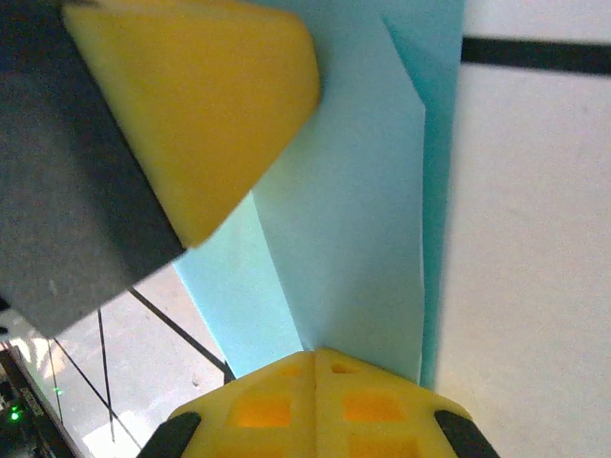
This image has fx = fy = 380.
Q1. Check whether the distance from the camera to the surface at (122, 352) is below 13 centimetres. True or false?
A1. false

Q2. Is the distance from the camera to the surface at (558, 338) smaller than the distance from the camera to the surface at (238, 239)? True or false?
A2. true

Q3. Check if the surface at (382, 225) is closer to camera than the surface at (160, 295). True or false?
A3. true

Q4. Depth estimate for the surface at (464, 156), please. Roughly is fine. Write numbers in words.
A4. six centimetres

Q5. Range to the surface at (400, 47)? Roughly is fine. Write numbers in words.
A5. six centimetres

